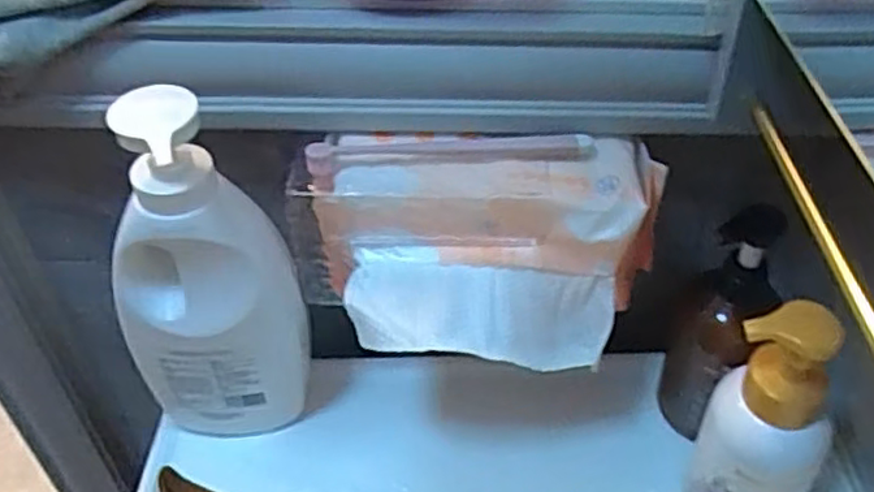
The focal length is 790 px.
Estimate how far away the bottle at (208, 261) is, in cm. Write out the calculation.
Endpoints: (148, 84), (250, 435)
Real size ≈ 24.1 cm
Size in the image = √((250 - 148)² + (435 - 84)²) = 366 px
Depth = focal length · real size / size in the image = 790 · 24.1 / 366 = 52.0 cm
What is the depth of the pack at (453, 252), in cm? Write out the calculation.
Endpoints: (287, 195), (663, 195)
Real size ≈ 25.0 cm
Size in the image = 663 - 287 = 376 px
Depth = focal length · real size / size in the image = 790 · 25.0 / 376 = 52.5 cm
